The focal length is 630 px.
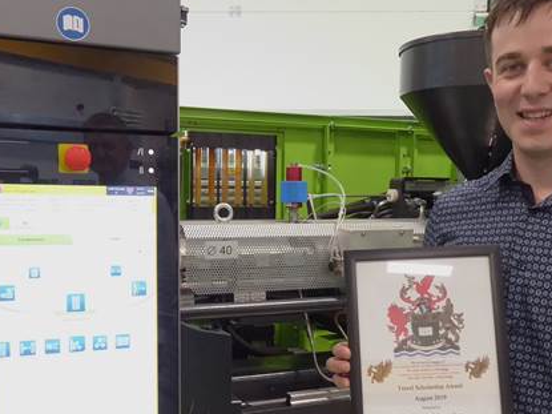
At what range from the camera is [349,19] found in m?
4.47

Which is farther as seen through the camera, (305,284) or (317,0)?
(317,0)

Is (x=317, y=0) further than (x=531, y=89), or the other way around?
(x=317, y=0)

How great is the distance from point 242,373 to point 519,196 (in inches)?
35.5

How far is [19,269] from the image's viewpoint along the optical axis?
0.92 metres

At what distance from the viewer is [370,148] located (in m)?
3.02

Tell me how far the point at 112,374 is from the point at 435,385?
49 centimetres

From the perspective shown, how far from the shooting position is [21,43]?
35.9 inches

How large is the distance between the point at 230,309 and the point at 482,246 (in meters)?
0.63

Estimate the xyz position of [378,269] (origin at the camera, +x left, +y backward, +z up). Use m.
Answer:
(-0.16, -0.98, -0.10)

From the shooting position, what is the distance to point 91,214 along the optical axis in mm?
945

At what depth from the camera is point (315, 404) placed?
151cm

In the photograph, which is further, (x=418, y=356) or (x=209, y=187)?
(x=209, y=187)

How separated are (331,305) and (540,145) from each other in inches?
27.2

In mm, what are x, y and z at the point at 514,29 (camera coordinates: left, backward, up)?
(-369, -949, 275)

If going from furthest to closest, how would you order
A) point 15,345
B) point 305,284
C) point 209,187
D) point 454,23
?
point 454,23
point 209,187
point 305,284
point 15,345

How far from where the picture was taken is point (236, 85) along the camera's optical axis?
4475 millimetres

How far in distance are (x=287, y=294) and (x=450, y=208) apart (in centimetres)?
56

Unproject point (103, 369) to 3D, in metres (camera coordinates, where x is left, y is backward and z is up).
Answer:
(0.25, -0.95, -0.24)

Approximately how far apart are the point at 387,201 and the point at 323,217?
0.75 feet

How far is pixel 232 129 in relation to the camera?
110 inches

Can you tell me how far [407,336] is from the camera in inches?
37.6

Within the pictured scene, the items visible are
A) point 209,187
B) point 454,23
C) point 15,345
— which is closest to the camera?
point 15,345
